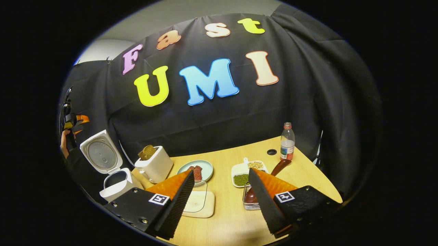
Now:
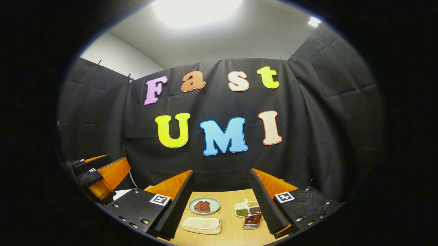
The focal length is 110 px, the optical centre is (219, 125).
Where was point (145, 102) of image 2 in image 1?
[124, 72]
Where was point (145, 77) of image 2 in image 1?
[122, 53]
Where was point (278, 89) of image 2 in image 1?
[264, 34]
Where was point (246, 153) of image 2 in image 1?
[239, 98]
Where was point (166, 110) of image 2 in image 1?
[144, 71]
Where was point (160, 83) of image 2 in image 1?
[136, 51]
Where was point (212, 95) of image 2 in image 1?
[190, 45]
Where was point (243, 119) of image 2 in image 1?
[227, 60]
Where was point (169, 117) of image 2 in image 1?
[146, 76]
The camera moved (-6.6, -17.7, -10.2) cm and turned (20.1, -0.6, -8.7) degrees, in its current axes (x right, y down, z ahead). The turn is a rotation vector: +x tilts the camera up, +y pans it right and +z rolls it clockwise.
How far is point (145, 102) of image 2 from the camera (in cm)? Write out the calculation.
In image 1: (124, 72)
Lens distortion: too large to triangulate
Estimated depth ≈ 84.0 cm
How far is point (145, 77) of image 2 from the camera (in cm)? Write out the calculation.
In image 1: (122, 53)
Lens distortion: too large to triangulate
Estimated depth ≈ 88.2 cm
